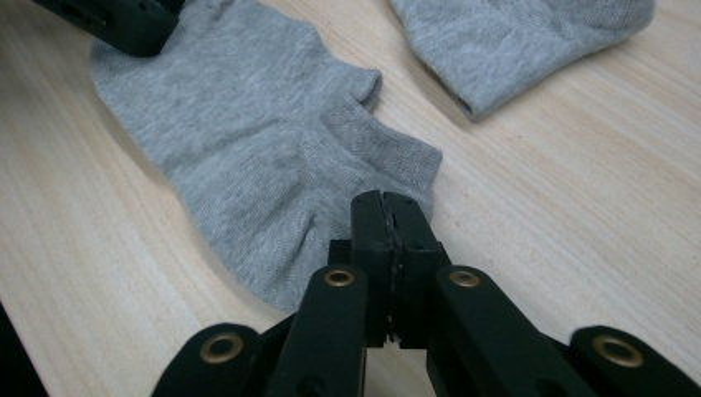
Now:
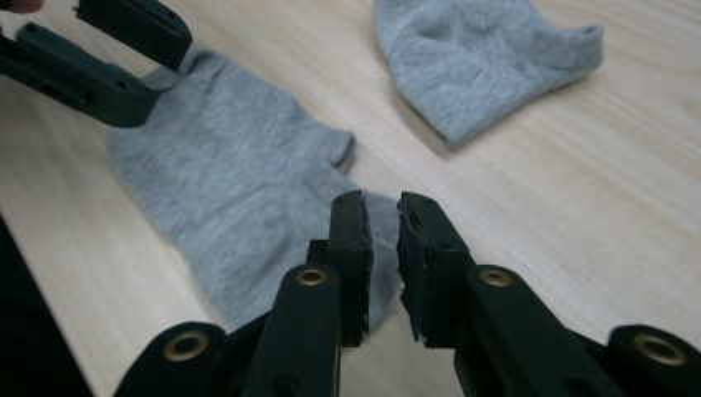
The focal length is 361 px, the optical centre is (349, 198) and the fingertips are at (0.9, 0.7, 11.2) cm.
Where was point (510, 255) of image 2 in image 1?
[543, 243]
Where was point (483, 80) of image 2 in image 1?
[513, 40]
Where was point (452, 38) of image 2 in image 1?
out of view
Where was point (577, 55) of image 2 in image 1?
[626, 10]
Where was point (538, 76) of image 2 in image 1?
[576, 37]
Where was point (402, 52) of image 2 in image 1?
[419, 5]
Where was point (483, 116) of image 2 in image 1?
[514, 81]
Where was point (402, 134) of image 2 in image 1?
[417, 102]
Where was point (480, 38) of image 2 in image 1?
out of view
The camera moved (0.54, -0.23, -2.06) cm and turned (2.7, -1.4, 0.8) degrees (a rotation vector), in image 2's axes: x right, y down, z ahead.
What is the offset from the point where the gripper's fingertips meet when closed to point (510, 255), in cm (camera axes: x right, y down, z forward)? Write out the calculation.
Match in image 1: (543, 243)
Lens distortion: small
With the camera's turn undone = (543, 243) rotated by (-2.7, 1.4, -0.8) degrees = (557, 258)
Parallax in x = 557 - 510 = 47 px
Pixels from centre = 557 - 349 = 208 px
Depth = (focal length * move right - pixels from centre * move ahead) / parallax = (361 * 0.54 - 208 * (-2.06)) / 47 = (194.94 - (-428.48)) / 47 = 623.42 / 47 = 13.3 cm
Right of the camera = (x - centre x) * depth / focal length = (510 - 349) * 13.3 / 361 = 5.9 cm
Down from the camera = (y - centre y) * depth / focal length = (255 - 198) * 13.3 / 361 = 2.1 cm
From the fingertips = (right, down, depth) - fingertips = (5.9, 2.1, 13.3) - (0.9, 0.7, 11.2) = (5.0, 1.4, 2.1) cm
Between the fingers? no
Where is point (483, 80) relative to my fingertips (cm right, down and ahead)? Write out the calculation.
Match in image 1: (513, 40)
Lens distortion: small
With the camera's turn undone = (513, 40) rotated by (-2.7, 1.4, -0.8) degrees = (518, 56)
Parallax in x = 518 - 483 = 35 px
Pixels from centre = 518 - 349 = 169 px
Depth = (focal length * move right - pixels from centre * move ahead) / parallax = (361 * 0.54 - 169 * (-2.06)) / 35 = (194.94 - (-348.14)) / 35 = 543.08 / 35 = 15.5 cm
Right of the camera = (x - centre x) * depth / focal length = (483 - 349) * 15.5 / 361 = 5.8 cm
Down from the camera = (y - centre y) * depth / focal length = (80 - 198) * 15.5 / 361 = -5.1 cm
From the fingertips = (right, down, depth) - fingertips = (5.8, -5.1, 15.5) - (0.9, 0.7, 11.2) = (4.9, -5.8, 4.3) cm
Between the fingers? no
